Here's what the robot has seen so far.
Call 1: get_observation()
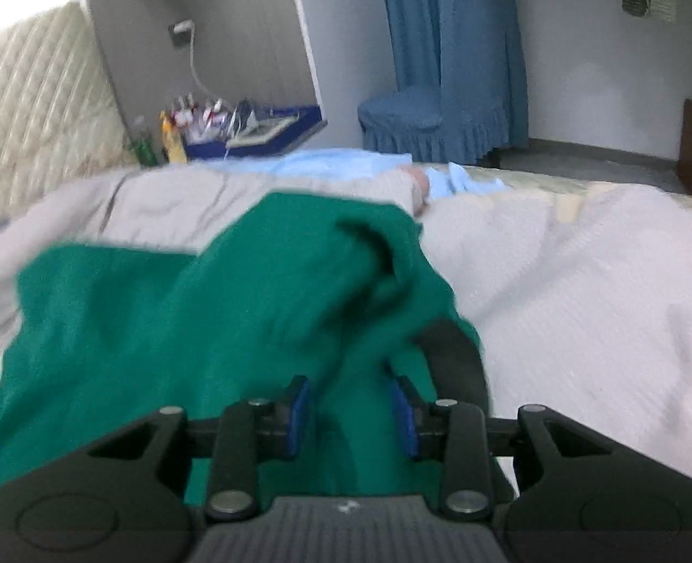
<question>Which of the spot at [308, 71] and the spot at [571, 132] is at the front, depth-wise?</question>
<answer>the spot at [308, 71]</answer>
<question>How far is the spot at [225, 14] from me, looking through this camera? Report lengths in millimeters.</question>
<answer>1138mm</answer>
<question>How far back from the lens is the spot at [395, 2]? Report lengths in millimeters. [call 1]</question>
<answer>1346mm</answer>
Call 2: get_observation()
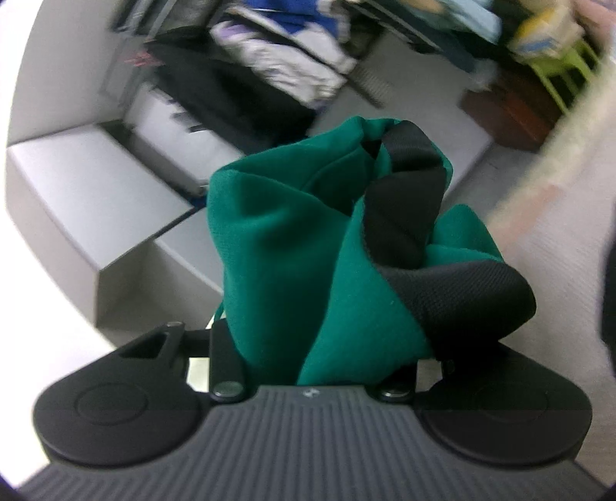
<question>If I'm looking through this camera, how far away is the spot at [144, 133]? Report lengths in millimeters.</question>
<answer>1894mm</answer>
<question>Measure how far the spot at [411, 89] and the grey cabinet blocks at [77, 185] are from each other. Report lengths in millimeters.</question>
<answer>1970mm</answer>
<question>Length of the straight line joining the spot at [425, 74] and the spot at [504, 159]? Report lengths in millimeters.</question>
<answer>664mm</answer>
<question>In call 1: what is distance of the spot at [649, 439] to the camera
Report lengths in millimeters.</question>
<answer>174mm</answer>
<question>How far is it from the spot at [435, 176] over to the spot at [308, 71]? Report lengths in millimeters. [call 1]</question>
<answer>896mm</answer>
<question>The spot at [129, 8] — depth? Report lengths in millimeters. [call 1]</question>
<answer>1008mm</answer>
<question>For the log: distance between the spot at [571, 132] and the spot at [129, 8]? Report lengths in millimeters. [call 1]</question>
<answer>1853mm</answer>
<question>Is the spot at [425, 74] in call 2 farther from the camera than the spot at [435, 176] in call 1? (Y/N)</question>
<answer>Y</answer>
